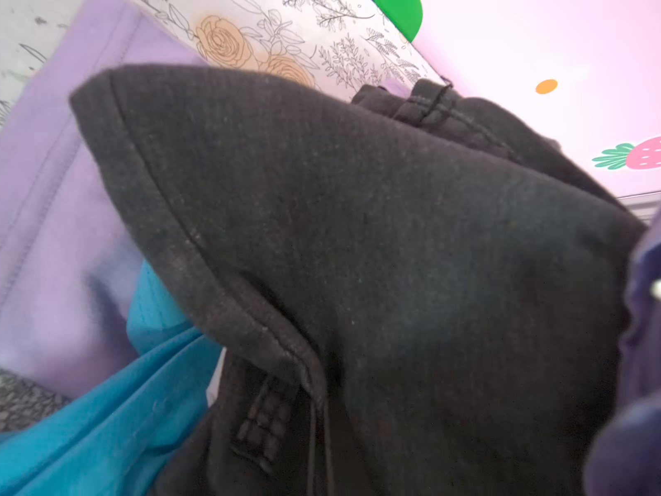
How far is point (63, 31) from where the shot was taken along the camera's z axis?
0.358ft

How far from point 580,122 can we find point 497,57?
0.448 ft

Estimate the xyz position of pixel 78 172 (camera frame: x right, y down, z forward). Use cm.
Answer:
(-10.3, -2.9, 10.9)

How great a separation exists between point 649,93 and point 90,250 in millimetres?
461

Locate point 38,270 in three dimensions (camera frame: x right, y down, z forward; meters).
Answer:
(-0.110, 0.008, 0.100)

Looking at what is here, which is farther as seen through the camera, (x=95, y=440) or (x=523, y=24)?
(x=523, y=24)

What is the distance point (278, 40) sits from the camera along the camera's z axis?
6.69 inches

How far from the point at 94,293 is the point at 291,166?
0.321ft

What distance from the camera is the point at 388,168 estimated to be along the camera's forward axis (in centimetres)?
7.7

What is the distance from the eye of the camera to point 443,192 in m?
0.077

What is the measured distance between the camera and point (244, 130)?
71 mm

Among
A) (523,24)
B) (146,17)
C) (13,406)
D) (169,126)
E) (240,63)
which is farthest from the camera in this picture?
(523,24)

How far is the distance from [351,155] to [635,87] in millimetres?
368

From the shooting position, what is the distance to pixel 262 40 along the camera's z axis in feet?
0.536

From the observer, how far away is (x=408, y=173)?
77 mm

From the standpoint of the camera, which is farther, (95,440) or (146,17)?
(146,17)

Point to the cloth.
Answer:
[400,257]

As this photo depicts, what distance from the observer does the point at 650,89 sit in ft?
0.901
